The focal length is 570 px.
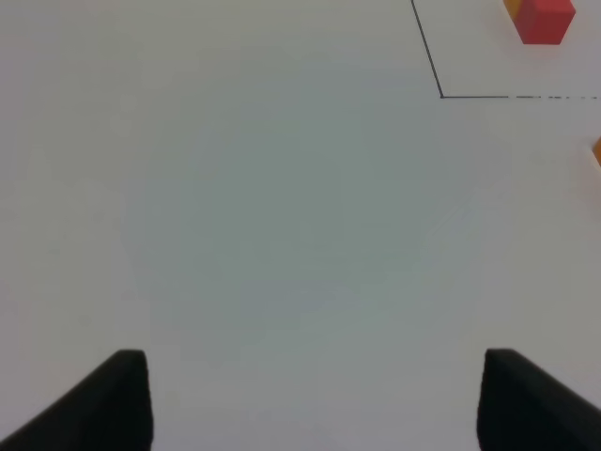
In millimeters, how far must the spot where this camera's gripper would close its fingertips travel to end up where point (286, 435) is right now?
229

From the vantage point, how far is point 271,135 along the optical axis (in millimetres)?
491

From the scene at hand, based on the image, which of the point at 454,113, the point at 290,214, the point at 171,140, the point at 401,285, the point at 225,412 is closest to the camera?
the point at 225,412

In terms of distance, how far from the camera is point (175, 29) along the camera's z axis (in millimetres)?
575

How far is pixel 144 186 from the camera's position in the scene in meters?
0.44

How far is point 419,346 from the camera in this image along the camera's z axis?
376 mm

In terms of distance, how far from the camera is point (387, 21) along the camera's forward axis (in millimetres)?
618

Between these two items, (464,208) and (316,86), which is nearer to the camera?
(464,208)

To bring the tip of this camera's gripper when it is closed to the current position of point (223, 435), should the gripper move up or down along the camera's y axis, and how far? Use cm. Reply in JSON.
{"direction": "down", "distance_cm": 8.9}

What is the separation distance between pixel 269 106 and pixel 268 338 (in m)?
0.23

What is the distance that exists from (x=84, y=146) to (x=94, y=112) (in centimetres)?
4.2

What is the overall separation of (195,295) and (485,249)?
21.7 centimetres

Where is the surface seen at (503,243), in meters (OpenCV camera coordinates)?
(0.151, 0.011, 0.437)

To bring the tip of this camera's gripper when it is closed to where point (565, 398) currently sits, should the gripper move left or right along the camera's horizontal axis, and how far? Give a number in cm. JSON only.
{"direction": "right", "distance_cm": 4.0}

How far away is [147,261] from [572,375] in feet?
0.96

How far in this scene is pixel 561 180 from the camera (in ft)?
1.59

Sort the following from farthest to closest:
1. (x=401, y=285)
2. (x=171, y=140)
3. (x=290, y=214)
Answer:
(x=171, y=140)
(x=290, y=214)
(x=401, y=285)

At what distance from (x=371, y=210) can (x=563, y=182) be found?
0.17m

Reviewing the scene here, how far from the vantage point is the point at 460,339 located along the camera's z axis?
0.38 metres

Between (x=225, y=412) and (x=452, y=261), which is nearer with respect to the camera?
(x=225, y=412)

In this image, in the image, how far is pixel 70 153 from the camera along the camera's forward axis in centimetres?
45.8

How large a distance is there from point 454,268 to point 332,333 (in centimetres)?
10.8

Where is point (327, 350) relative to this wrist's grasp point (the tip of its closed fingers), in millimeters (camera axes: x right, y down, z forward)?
(10, 49, 245)

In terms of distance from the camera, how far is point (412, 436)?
1.107ft

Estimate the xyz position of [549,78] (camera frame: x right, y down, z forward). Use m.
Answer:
(0.245, -0.151, 0.576)

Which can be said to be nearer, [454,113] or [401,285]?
[401,285]

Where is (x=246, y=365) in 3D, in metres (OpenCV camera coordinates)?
(-0.037, 0.085, 0.358)
